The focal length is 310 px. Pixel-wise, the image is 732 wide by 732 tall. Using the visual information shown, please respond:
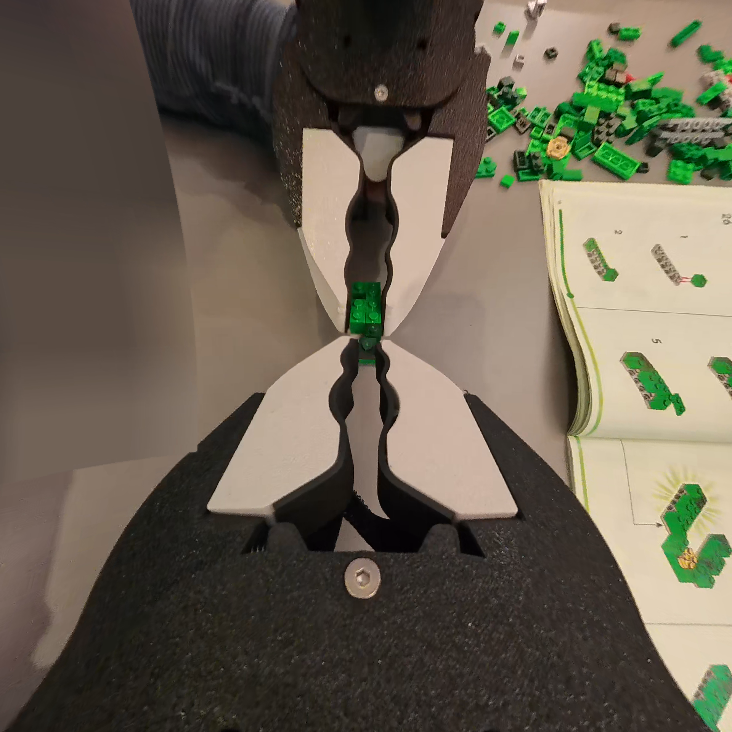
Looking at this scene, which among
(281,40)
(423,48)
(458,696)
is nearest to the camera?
(458,696)

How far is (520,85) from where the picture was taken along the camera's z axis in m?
0.255

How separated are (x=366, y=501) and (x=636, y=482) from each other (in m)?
0.166

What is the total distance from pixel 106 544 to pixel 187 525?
0.180 metres

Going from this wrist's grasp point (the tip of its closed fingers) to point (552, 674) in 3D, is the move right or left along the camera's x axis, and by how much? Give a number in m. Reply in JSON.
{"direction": "right", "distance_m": 0.024}

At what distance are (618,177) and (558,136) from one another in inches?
2.24

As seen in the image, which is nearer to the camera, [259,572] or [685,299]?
[259,572]

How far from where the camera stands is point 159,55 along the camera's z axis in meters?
0.191

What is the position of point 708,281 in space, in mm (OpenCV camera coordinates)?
(242, -60, 217)

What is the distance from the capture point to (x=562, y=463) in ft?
0.633

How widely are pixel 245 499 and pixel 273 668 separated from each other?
0.098ft

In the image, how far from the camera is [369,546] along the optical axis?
18.1cm

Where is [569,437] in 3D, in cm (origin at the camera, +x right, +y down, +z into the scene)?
(12.9, 4.6, 19.5)

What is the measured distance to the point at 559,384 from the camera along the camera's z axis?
0.667 feet

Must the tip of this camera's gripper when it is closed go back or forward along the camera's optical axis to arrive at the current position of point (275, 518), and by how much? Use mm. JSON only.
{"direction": "back", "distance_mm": 81}

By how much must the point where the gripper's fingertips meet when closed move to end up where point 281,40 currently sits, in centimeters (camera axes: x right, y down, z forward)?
(-4.6, -16.9, 2.5)

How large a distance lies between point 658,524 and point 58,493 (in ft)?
1.179

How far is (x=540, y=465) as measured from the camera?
0.239ft

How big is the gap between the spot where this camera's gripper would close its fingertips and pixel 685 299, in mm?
232

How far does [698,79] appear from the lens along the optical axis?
10.21 inches

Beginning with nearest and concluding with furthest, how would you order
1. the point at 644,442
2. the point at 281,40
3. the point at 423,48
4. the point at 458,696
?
the point at 458,696, the point at 423,48, the point at 281,40, the point at 644,442

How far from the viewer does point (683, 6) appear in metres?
0.277

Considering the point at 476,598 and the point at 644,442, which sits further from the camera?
the point at 644,442

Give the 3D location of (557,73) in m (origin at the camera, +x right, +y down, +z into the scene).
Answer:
(0.161, -0.246, 0.258)

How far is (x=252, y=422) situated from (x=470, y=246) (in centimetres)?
20.4

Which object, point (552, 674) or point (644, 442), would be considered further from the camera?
point (644, 442)

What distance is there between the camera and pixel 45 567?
6.89 inches
